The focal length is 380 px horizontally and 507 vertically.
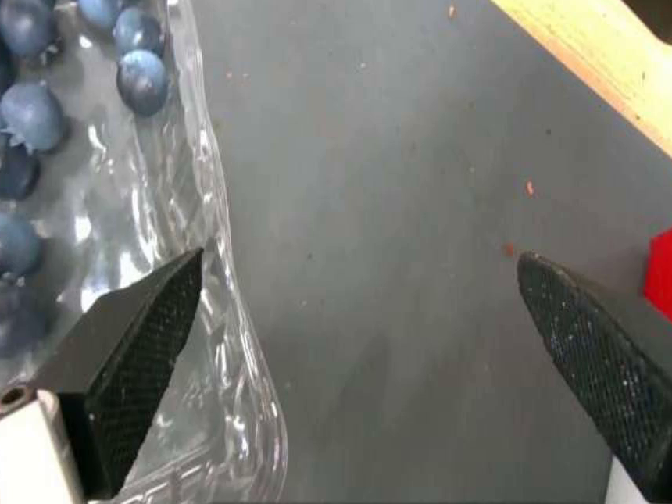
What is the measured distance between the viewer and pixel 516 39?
0.253 meters

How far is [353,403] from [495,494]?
0.220 feet

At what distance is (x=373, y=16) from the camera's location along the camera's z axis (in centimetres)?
22.6

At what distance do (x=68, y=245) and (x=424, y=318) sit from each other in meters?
0.153

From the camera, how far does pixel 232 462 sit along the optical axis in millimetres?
142

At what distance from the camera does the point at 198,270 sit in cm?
11.6

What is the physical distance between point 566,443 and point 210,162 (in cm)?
19.2

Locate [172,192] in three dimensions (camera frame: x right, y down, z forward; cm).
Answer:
(-7.2, -2.0, 16.5)

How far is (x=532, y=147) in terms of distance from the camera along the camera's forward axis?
228 mm

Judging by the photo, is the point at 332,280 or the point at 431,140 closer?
the point at 332,280

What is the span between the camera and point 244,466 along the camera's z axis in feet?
0.469

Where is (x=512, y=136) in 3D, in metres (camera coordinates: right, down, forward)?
(0.104, -0.051, 0.226)

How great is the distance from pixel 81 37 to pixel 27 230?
0.262 feet

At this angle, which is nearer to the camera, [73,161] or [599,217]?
[73,161]

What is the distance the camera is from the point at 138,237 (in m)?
0.156

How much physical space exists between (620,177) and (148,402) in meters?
0.277

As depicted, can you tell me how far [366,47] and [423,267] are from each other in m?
0.103

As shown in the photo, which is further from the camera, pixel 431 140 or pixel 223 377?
pixel 431 140

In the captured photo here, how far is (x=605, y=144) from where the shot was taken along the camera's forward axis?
0.804 ft

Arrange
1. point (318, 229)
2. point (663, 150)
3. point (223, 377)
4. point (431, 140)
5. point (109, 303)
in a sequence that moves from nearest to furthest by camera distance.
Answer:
1. point (109, 303)
2. point (223, 377)
3. point (318, 229)
4. point (431, 140)
5. point (663, 150)

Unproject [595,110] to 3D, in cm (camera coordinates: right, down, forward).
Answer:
(17.2, -7.0, 25.2)

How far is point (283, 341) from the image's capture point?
159mm

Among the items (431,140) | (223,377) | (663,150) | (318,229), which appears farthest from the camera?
(663,150)
